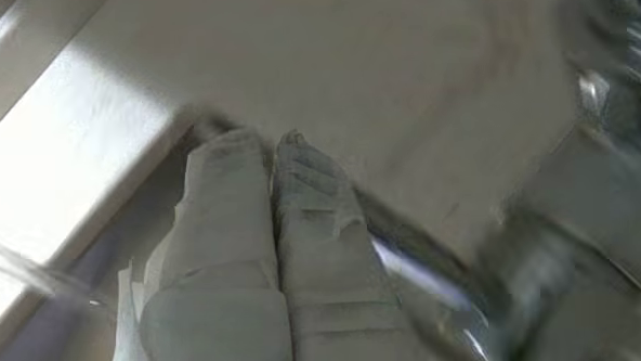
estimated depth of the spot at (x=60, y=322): 38.1 centimetres
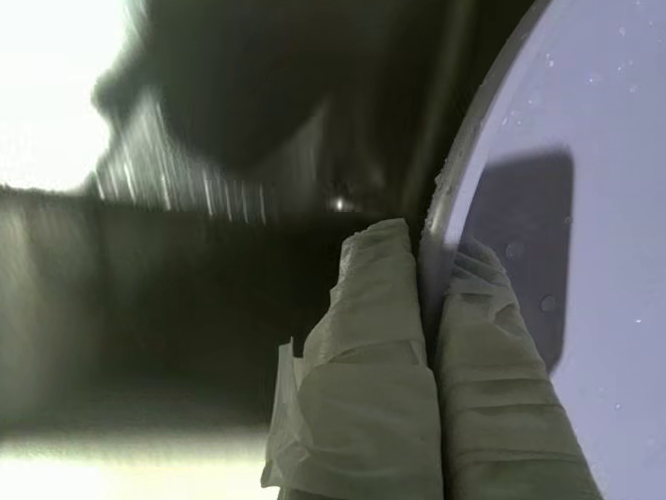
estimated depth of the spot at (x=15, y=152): 33.8 centimetres
